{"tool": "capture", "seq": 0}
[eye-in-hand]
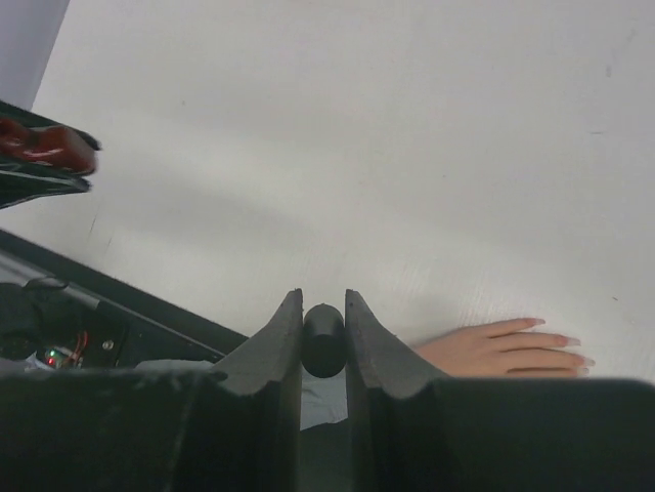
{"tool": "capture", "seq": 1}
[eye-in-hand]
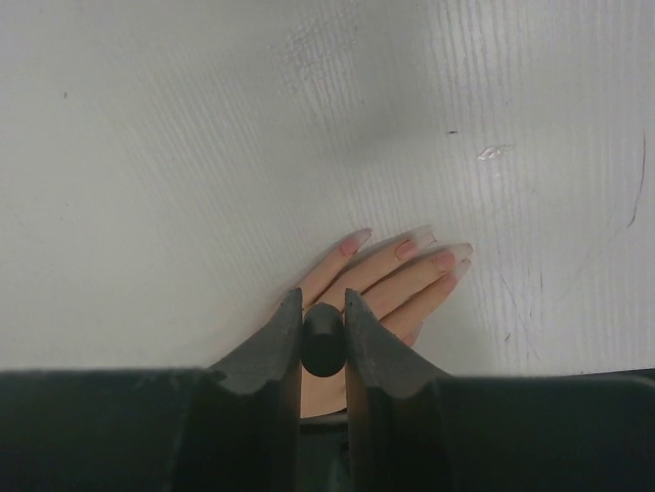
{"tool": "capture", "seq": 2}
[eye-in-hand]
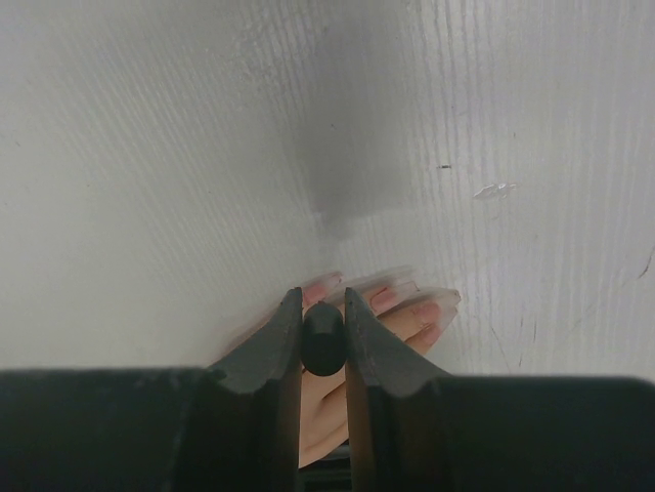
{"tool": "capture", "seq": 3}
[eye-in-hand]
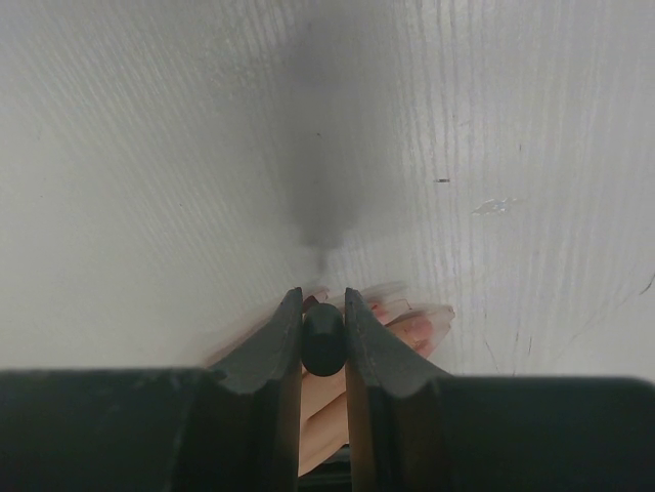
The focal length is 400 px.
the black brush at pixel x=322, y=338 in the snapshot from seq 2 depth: 11.4 cm.
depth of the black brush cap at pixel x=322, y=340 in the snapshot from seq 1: 11.8 cm.
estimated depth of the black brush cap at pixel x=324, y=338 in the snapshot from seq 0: 11.4 cm.
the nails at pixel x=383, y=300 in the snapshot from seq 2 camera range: 19.1 cm.
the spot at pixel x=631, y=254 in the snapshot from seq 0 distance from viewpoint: 39.8 cm.
